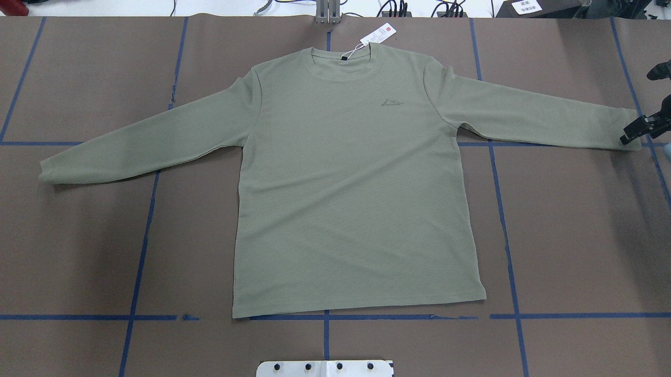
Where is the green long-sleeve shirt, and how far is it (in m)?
(352, 197), 0.854 m
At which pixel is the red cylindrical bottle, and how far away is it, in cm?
(9, 7), 111.9 cm
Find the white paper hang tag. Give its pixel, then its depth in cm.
(384, 32), 102.4 cm
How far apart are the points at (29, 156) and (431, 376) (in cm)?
103.3
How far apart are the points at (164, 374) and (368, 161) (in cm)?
61.9
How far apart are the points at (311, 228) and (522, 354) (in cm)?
50.3
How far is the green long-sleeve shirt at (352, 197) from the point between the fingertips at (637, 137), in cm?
72.0
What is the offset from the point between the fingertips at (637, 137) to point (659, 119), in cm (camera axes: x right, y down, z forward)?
-3.3, -2.7, -10.1
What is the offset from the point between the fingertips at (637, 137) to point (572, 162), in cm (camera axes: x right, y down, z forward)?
-16.6, 6.1, -1.1
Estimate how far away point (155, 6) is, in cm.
119.9
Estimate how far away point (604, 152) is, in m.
0.897
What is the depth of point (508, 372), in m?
0.728
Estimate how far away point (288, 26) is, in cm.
102.8
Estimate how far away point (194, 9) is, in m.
1.191
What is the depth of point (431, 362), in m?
0.732
